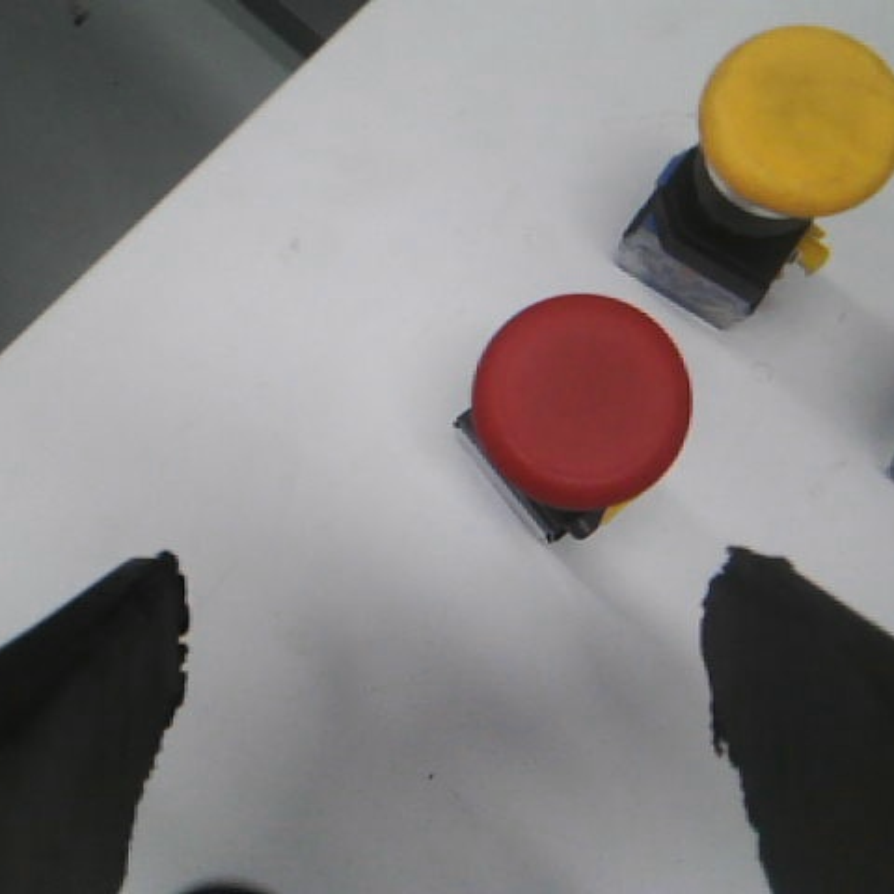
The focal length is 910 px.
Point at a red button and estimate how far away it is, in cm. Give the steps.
Pixel: (582, 390)
Endpoints: (505, 325), (658, 477)
Span in pixels = sqrt((658 - 505)**2 + (477 - 325)**2) = 216 px
Real span ~ 3.7 cm
Depth = focal length * real span / span in pixels = 910 * 3.7 / 216 = 15.6 cm
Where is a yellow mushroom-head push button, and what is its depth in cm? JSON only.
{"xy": [805, 120], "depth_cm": 16.7}
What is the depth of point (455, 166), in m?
0.247
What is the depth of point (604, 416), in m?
0.157
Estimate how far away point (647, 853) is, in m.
0.212
